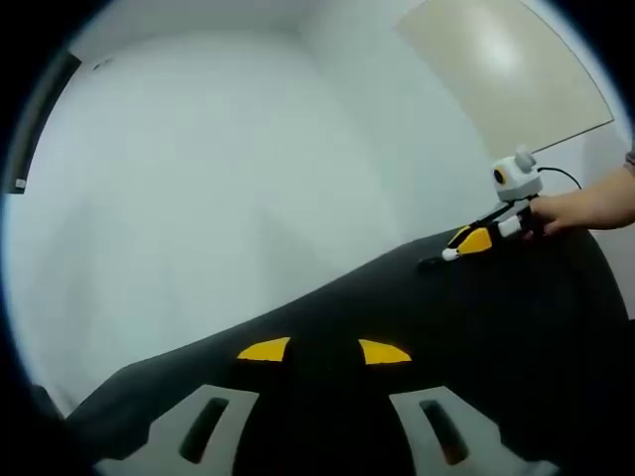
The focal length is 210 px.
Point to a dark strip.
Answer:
(35, 124)

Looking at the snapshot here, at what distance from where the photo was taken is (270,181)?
26.83 inches

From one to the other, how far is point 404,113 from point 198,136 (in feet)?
2.492

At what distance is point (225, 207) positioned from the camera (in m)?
0.591

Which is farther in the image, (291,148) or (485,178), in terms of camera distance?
(291,148)

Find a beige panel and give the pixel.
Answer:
(506, 69)

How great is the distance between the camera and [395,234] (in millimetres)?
889

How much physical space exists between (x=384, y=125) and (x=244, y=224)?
666 millimetres

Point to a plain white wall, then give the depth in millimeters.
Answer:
(248, 169), 648 millimeters

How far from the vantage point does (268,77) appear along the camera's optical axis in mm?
739

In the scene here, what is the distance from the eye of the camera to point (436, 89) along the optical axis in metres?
0.516

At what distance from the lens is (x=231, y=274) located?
0.571 metres

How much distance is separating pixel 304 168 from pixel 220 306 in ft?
1.842

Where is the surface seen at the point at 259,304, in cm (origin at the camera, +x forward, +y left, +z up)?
(59.7, 19.8, -18.3)

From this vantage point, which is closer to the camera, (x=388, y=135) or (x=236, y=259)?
(x=236, y=259)

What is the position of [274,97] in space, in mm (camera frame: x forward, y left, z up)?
(739, 222, 640)

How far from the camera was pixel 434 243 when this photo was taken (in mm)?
586

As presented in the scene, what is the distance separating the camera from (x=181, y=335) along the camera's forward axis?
0.454 metres

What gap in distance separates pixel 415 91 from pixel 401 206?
482 millimetres
